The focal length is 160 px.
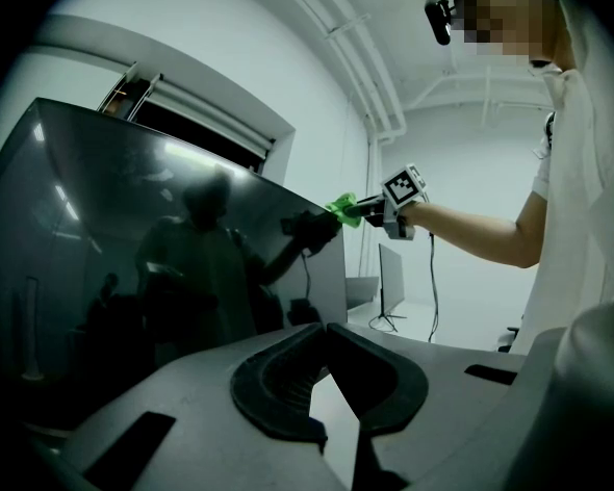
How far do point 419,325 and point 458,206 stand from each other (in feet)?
4.29

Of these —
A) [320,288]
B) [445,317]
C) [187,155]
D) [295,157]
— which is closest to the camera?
[187,155]

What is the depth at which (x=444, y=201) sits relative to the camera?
127.9 cm

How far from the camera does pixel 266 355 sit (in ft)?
0.21

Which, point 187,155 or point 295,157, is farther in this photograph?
point 295,157

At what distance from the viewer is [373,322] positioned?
84.5 centimetres

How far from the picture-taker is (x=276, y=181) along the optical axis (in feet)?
2.53

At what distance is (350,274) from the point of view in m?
1.32

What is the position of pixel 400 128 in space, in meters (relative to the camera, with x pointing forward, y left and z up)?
(1.429, -1.080, 1.410)

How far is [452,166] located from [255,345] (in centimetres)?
223.3

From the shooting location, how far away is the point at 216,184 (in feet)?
0.61

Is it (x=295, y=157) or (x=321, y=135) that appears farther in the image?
(x=321, y=135)

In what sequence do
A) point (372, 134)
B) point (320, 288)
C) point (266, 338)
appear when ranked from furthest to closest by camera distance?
point (372, 134) > point (320, 288) > point (266, 338)

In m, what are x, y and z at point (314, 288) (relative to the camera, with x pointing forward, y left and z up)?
(0.292, -0.014, -0.082)

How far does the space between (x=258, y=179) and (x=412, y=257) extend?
5.498ft

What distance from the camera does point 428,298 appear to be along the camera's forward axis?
1.26m

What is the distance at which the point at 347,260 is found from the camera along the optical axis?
1266 millimetres

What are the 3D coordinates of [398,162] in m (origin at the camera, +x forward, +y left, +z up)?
(1.637, -1.114, 1.040)

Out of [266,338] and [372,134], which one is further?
[372,134]

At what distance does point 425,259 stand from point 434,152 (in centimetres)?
131.1

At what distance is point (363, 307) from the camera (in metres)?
1.14

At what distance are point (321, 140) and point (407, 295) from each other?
1619 mm

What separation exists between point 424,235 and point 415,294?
62.3 cm
